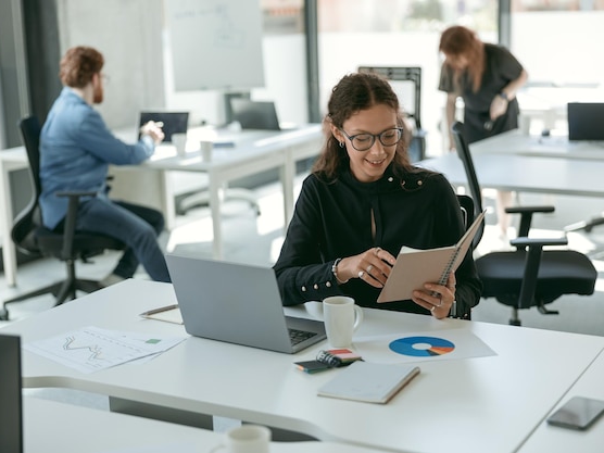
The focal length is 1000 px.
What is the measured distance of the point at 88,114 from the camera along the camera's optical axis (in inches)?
192

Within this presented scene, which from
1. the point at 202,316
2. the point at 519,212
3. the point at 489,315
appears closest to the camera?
the point at 202,316

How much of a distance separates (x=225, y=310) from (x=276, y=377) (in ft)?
0.83

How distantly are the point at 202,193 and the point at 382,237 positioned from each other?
4697mm

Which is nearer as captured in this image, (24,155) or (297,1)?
(24,155)

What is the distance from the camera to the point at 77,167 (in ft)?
16.1

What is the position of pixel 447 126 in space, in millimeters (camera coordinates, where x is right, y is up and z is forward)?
(1018, 701, 7022)

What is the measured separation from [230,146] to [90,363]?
11.4 feet

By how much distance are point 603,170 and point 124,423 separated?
3348 millimetres

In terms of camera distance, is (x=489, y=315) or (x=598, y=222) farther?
(x=598, y=222)

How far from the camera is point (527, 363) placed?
2.22 metres

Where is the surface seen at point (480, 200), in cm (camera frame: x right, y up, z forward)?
(75, 11, 422)

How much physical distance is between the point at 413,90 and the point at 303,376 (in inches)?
184

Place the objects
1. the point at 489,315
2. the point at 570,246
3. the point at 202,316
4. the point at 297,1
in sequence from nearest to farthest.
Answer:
1. the point at 202,316
2. the point at 489,315
3. the point at 570,246
4. the point at 297,1

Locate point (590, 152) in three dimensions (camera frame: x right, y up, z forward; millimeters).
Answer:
(1483, 380, 5151)

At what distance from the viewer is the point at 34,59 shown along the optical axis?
239 inches

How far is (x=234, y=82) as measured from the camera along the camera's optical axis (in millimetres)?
6617

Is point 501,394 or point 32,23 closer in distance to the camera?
point 501,394

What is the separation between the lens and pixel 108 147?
4.93 metres

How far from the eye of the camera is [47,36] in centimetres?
606

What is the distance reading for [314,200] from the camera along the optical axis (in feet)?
9.44

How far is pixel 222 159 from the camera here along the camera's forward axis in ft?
17.4

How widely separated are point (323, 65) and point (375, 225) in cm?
633
